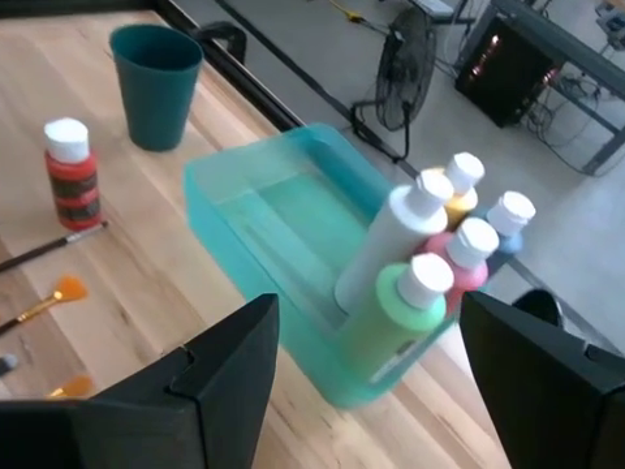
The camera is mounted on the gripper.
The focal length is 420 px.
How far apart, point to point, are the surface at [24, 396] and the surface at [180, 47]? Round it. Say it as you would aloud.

thirty-four centimetres

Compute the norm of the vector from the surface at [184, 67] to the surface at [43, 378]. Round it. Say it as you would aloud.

thirty-one centimetres

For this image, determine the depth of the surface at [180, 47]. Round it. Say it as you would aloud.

forty-three centimetres

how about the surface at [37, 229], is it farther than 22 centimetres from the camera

yes

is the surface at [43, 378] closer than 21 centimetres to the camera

no

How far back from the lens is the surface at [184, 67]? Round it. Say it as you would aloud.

forty-four centimetres

